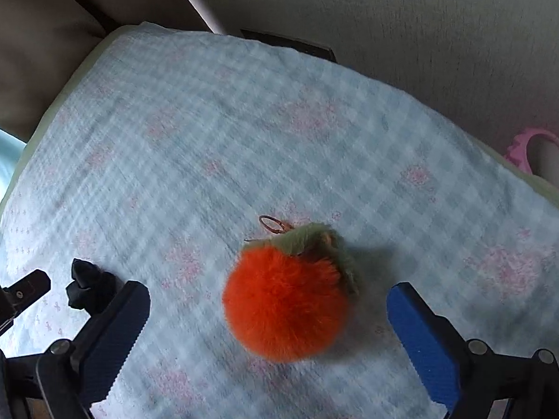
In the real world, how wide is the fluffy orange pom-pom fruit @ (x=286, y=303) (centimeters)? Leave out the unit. 7.5
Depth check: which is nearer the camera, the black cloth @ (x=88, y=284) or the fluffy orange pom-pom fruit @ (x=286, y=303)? fluffy orange pom-pom fruit
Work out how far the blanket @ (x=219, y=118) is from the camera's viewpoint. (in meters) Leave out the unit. 0.270
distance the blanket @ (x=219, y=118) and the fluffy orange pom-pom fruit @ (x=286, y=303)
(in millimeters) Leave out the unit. 193
